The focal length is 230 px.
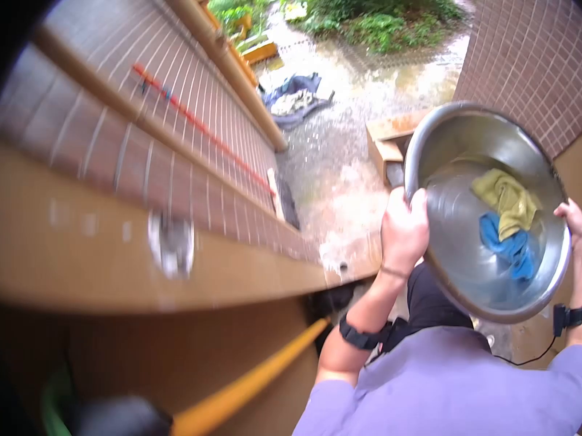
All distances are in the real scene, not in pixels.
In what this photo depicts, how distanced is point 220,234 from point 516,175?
2.217 ft

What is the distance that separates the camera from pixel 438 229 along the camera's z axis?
393mm

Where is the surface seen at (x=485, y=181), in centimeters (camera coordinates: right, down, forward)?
(43.4, -9.1, 35.9)

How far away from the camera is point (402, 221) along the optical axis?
26.7 centimetres

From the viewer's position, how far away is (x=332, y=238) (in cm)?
149.7

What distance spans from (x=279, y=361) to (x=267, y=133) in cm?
148.6

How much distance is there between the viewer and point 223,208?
0.455 m

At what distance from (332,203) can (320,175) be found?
24.6 cm

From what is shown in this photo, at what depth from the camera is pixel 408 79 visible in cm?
175.0

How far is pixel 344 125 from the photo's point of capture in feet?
5.720

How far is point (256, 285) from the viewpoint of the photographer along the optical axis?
49.0 centimetres

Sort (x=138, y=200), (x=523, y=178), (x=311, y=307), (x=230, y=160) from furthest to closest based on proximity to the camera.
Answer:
1. (x=311, y=307)
2. (x=230, y=160)
3. (x=523, y=178)
4. (x=138, y=200)

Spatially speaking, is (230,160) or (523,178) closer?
(523,178)

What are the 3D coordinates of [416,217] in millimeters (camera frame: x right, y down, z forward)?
(163, -2, 259)

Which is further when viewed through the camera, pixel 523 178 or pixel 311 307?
pixel 311 307

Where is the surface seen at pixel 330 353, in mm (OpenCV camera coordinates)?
(60, 220, 312)

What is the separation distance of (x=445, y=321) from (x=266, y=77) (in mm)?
2902

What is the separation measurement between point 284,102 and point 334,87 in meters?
0.525

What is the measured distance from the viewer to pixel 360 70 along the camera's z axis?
76.59 inches

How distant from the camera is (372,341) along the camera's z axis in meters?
0.285

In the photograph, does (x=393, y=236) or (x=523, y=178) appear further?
(x=523, y=178)

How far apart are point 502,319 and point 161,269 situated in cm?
50.1

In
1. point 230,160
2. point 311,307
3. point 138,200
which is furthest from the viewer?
point 311,307
